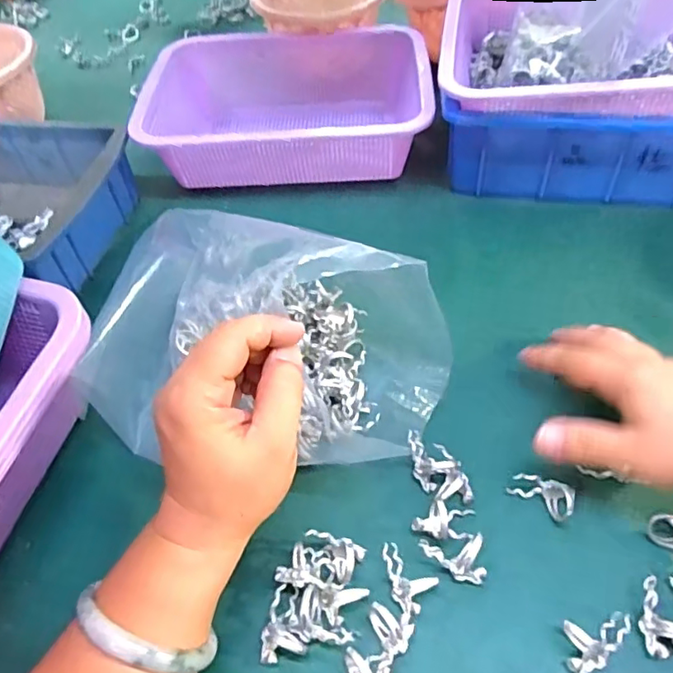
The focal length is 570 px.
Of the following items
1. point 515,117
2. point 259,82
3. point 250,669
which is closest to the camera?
point 250,669

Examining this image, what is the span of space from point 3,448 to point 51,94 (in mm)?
556

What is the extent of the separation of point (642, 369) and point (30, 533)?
1.213 ft

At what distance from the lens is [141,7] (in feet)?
2.65

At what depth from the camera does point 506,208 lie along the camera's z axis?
50.6 centimetres

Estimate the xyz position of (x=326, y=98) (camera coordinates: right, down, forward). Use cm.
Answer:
(-1.1, -26.5, 63.8)

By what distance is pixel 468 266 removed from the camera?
46.3cm

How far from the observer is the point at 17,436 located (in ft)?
0.98

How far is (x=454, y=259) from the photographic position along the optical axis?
1.539ft

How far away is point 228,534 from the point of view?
26.0 centimetres

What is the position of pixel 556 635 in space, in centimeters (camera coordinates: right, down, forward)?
(11.4, 15.4, 29.6)

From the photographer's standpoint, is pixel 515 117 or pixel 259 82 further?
pixel 259 82

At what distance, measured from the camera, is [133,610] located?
0.25 metres

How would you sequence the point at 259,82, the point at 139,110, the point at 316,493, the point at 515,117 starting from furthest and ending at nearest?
the point at 259,82 → the point at 139,110 → the point at 515,117 → the point at 316,493

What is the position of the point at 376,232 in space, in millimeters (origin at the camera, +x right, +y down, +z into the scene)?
(35, -91, 504)

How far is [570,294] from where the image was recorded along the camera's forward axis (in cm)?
44.2

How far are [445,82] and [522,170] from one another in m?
0.10

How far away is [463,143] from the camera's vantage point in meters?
0.48

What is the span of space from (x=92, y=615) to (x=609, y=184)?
1.578ft

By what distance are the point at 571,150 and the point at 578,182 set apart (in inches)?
1.30

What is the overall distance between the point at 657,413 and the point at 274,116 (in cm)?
49.2

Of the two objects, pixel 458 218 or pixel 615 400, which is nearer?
pixel 615 400

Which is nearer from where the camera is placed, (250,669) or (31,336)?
(250,669)
